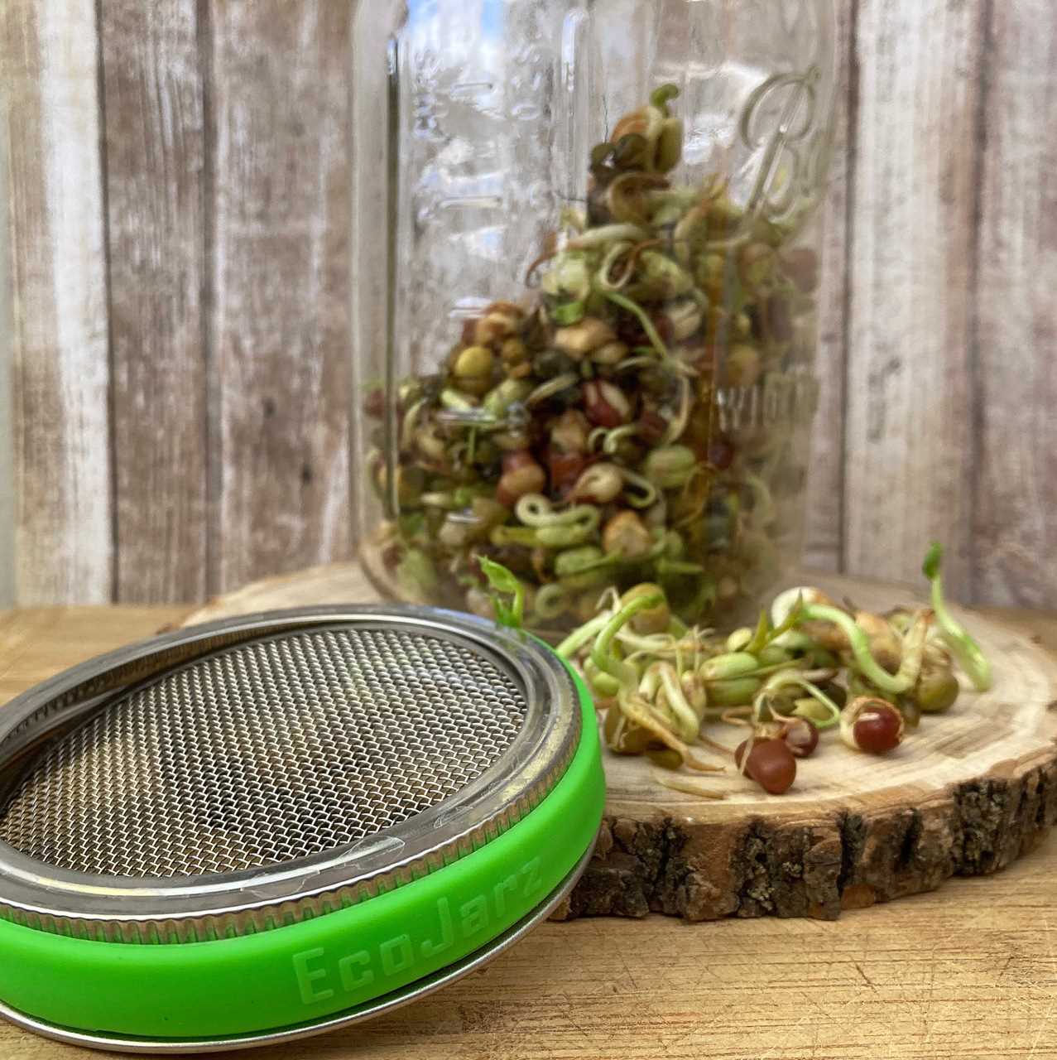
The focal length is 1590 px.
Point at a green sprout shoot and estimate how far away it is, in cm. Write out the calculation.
Pixel: (954, 627)
Edge pixels: (925, 556), (983, 691)
Apparent size = √((983 - 925)² + (691 - 556)²) = 147 px
Physical size ≈ 2.8 cm
Distance = focal length · physical size / apparent size = 1590 · 2.8 / 147 = 30.3 cm
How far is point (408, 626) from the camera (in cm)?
28.1
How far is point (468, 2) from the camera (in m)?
0.315
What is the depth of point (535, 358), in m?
0.307
